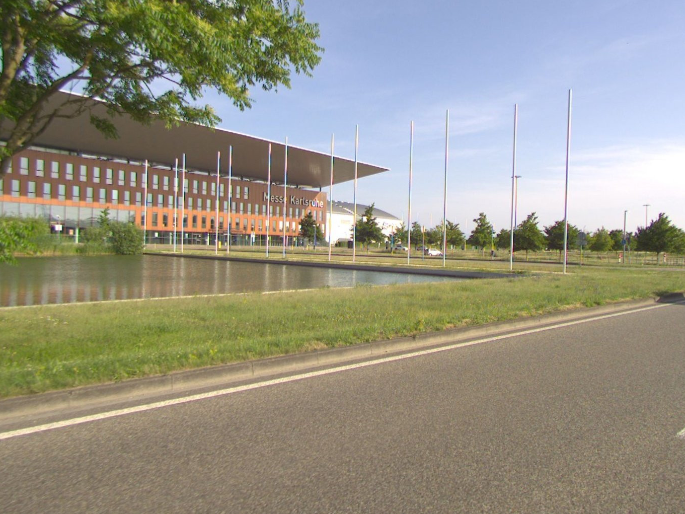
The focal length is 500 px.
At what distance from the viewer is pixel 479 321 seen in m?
9.36

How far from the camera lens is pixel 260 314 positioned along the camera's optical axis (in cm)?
1199

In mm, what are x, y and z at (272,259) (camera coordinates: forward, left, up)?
(48250, 6833, -205)

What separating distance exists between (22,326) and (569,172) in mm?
32560

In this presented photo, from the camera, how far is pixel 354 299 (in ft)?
50.8

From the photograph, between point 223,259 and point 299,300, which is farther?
point 223,259

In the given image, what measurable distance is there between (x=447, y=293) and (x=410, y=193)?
1025 inches

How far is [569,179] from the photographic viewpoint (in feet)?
110

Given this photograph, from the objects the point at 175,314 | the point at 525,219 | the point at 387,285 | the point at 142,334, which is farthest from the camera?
the point at 525,219

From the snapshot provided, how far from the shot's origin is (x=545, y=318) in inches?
423

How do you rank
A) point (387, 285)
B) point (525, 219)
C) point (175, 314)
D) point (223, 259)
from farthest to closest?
point (525, 219)
point (223, 259)
point (387, 285)
point (175, 314)

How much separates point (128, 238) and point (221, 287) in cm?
5020

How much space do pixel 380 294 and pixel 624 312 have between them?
7.42 meters

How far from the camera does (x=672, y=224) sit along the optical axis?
79.4 m

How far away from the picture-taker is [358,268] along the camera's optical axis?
4186 cm

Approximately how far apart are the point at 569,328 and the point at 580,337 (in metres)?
0.87

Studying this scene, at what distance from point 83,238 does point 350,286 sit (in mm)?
50179

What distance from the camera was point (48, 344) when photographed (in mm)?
8573

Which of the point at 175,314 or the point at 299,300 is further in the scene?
the point at 299,300

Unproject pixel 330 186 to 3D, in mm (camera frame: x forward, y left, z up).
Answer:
(48364, 1165, 6599)

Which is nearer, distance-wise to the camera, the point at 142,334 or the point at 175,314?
the point at 142,334

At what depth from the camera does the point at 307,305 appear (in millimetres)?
13981

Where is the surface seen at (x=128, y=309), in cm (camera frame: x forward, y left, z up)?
(1232, 531, -124)
